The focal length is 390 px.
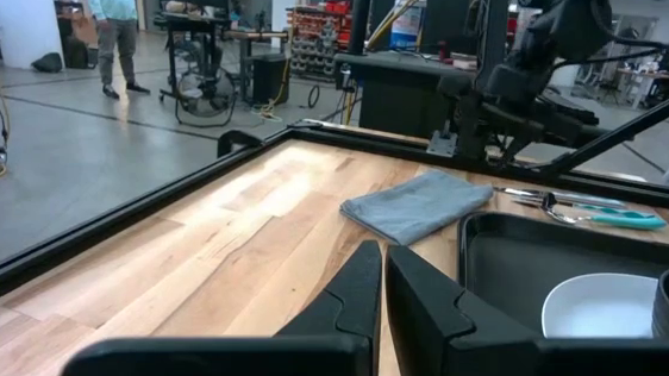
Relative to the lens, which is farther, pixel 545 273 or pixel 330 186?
pixel 330 186

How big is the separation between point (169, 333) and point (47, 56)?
560.4cm

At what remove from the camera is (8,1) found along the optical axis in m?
4.290

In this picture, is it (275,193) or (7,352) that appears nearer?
(7,352)

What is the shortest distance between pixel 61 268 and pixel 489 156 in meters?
0.695

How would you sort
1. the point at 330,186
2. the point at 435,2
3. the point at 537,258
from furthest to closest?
the point at 435,2 > the point at 330,186 > the point at 537,258

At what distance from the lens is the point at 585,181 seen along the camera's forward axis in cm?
69.0

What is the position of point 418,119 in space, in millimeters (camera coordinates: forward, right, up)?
(1325, 291, 237)

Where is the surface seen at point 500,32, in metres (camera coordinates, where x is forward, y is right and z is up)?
(0.619, 0.272, 0.255)

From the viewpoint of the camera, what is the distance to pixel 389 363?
10.83 inches

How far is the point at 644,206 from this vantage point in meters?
0.651

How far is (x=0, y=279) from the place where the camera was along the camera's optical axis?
32.5 cm

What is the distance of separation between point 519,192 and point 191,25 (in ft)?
12.131

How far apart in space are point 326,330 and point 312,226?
41.9 cm

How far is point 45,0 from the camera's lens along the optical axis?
4.385 m

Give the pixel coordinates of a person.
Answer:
(114, 26)

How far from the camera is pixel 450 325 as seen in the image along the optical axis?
0.061 meters

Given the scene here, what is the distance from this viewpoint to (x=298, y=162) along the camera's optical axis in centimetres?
66.9
